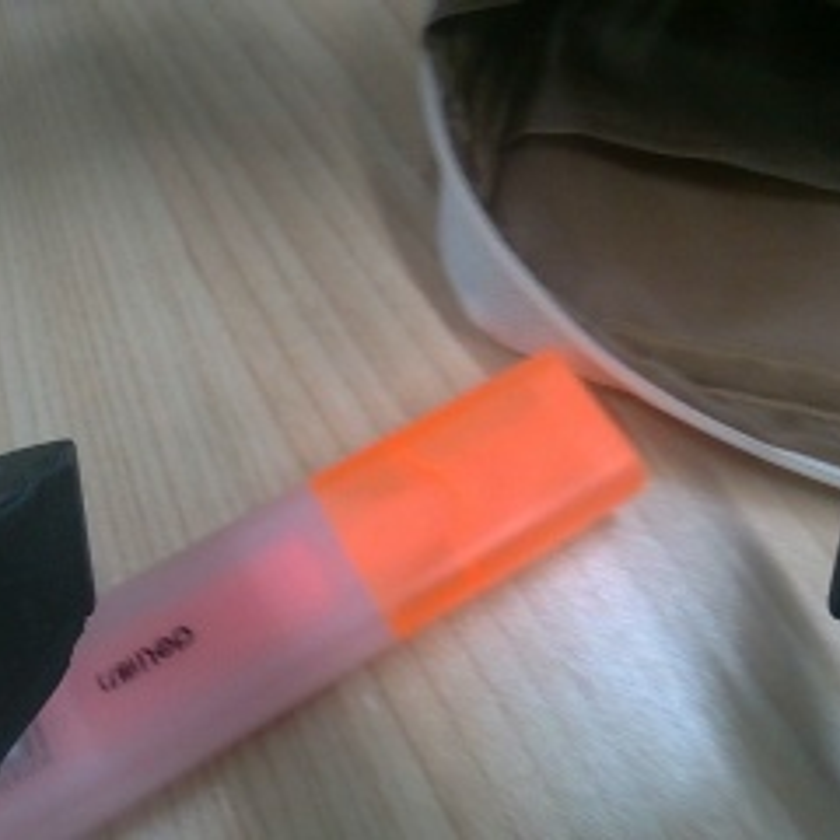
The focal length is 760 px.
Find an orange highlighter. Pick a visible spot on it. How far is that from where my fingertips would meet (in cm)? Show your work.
Where the fingertips would meet: at (450, 463), depth ~ 11.2 cm
Orange highlighter: at (225, 635), depth ~ 9.6 cm
Forward = object depth - fingertip depth = 9.6 - 11.2 = -1.6 cm
Right of the fingertips ~ -3.0 cm
Down from the fingertips ~ 2.1 cm
Distance = sqrt(forward**2 + right**2 + down**2) = sqrt((-1.6)**2 + (-3.0)**2 + 2.1**2) = 4.0 cm
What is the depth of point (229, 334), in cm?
13.2
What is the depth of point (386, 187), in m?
0.144
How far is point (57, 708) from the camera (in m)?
0.093
